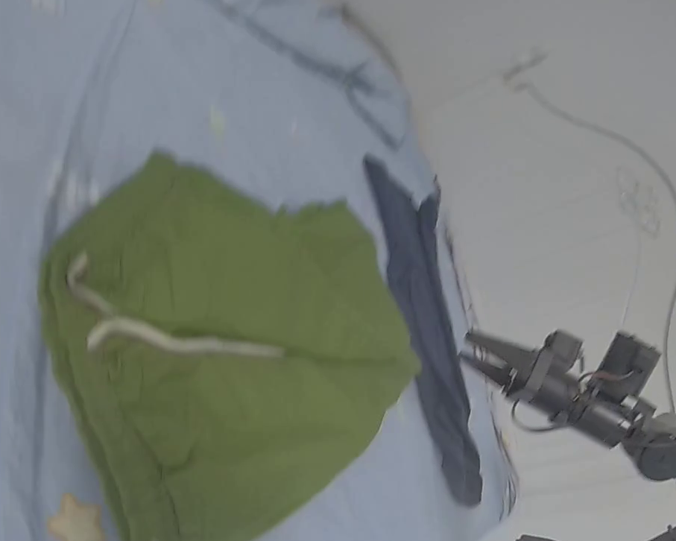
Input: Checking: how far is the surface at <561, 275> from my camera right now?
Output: 0.956 m.
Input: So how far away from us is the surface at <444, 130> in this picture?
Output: 1.382 m.
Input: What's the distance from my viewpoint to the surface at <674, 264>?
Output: 0.787 m.
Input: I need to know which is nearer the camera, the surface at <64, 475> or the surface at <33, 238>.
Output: The surface at <64, 475>.
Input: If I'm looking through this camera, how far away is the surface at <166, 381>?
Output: 0.257 m.
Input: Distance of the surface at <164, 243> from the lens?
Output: 0.289 m.
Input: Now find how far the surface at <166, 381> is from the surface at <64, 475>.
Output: 0.097 m.
